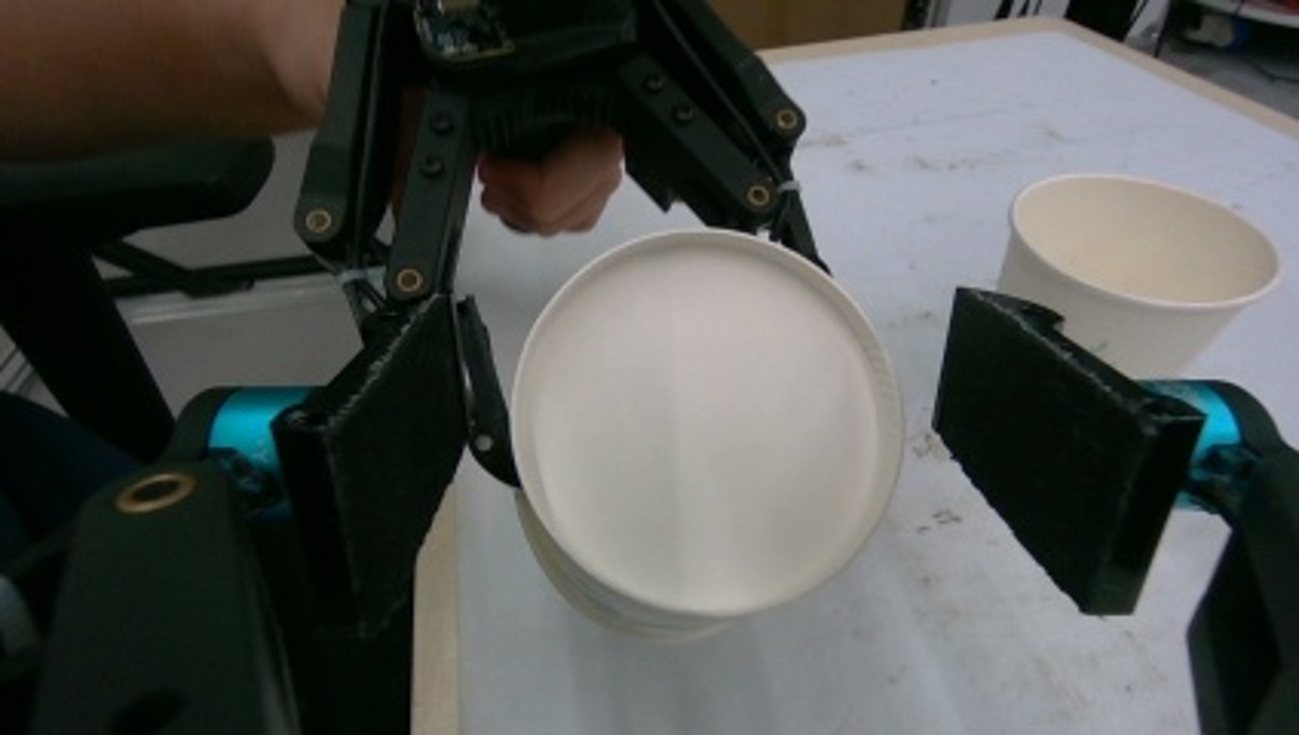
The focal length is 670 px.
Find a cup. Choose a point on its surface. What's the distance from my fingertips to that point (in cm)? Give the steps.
Where the fingertips would meet: pixel (701, 405), depth ≈ 11.2 cm
Cup: pixel (1135, 255), depth ≈ 22.8 cm
Forward = object depth - fingertip depth = 22.8 - 11.2 = 11.6 cm
Right of the fingertips ≈ 15.9 cm
Down from the fingertips ≈ -4.5 cm
Distance = √(forward² + right² + down²) = √(11.6² + 15.9² + (-4.5)²) = 20.2 cm
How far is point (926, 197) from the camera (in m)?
0.37
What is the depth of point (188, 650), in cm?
4.6
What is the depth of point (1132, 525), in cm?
6.3
